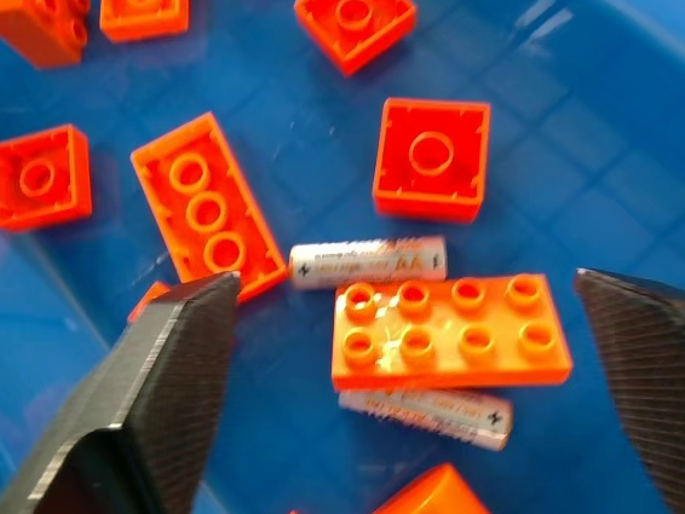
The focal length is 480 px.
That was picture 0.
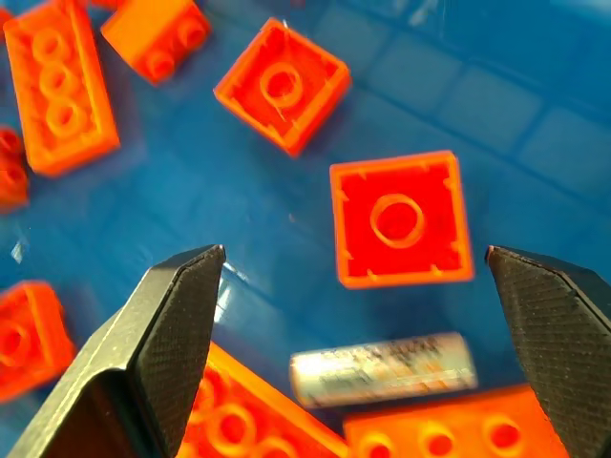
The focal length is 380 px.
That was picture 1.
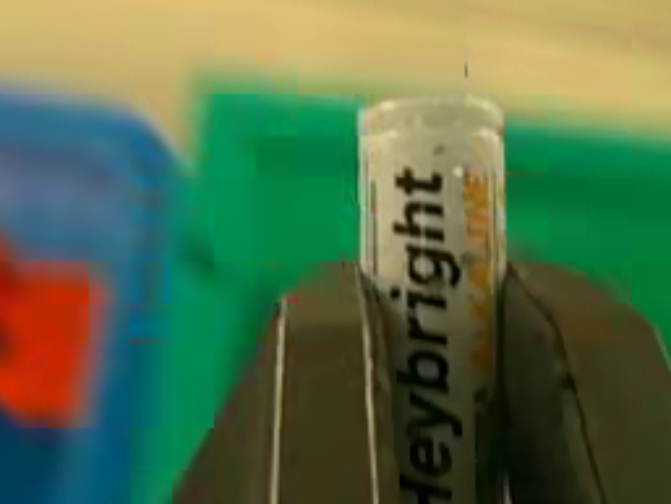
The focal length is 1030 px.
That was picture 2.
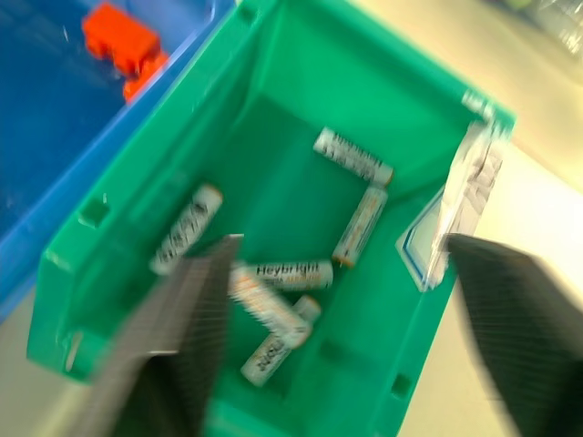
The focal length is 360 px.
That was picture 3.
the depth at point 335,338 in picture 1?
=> about 11.6 cm
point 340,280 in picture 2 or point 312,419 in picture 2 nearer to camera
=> point 312,419 in picture 2
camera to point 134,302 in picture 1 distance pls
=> about 7.1 cm
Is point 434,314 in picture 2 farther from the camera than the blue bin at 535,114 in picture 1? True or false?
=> false
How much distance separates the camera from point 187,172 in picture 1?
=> about 13.4 cm
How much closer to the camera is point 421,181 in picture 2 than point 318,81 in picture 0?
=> 7.8 cm
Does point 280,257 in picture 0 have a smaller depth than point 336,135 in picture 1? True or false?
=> false
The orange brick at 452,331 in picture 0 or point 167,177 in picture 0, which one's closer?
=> the orange brick at 452,331 in picture 0
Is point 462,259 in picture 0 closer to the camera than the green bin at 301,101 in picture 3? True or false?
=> true
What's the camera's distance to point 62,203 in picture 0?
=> about 15.9 cm
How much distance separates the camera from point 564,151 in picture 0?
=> about 15.2 cm
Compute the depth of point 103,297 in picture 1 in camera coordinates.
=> about 13.4 cm
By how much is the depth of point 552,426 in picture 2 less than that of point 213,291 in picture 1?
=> 2.1 cm
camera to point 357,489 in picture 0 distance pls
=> about 13.5 cm
